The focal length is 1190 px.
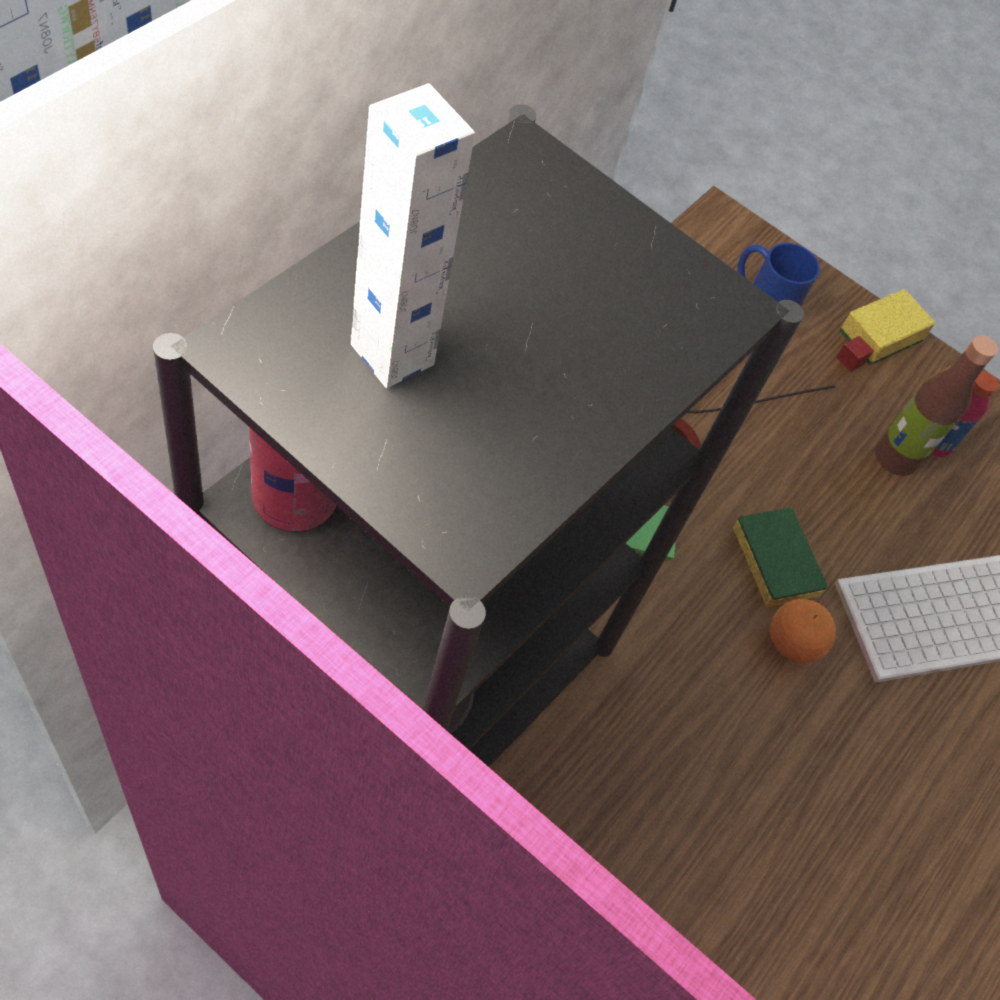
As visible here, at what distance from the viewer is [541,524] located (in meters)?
0.727

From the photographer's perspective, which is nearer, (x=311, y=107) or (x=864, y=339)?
(x=311, y=107)

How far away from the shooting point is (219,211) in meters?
1.110

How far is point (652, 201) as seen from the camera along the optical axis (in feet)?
9.484

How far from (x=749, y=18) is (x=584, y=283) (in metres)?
2.837

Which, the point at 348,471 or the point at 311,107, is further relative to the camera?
the point at 311,107

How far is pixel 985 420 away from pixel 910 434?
202 millimetres

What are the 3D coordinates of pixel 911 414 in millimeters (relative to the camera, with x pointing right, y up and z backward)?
(504, 105, -1464)

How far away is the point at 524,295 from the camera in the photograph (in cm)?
82.1

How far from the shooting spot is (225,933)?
1.638 m

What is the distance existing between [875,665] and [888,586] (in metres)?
0.108

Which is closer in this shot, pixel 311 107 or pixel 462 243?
pixel 462 243

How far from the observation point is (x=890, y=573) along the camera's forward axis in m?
1.442

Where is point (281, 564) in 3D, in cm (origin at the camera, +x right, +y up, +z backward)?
(-16.4, -4.9, -89.9)

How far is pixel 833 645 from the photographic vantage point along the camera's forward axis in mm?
1394

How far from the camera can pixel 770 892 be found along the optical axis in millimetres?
1230

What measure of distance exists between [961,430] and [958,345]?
140.2 cm
